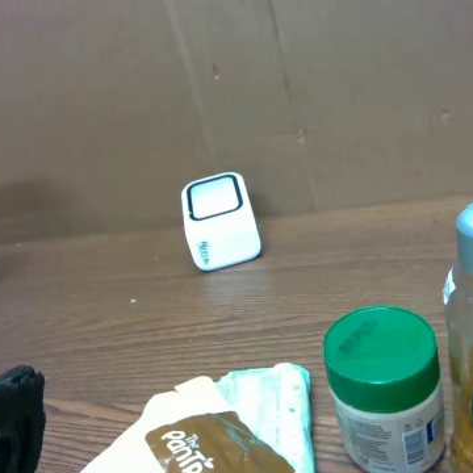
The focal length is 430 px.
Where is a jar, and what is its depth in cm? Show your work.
Pixel: (379, 343)
Edge pixels: (334, 396), (440, 384)
Size in the image = √((440 − 334)² + (396 − 384)²) = 107 px
Real size ≈ 5.8 cm
Depth = focal length × real size ÷ size in the image = 430 × 5.8 ÷ 107 = 23.3 cm
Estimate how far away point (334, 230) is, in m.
0.576
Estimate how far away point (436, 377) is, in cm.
23.4
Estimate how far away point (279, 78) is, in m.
0.573
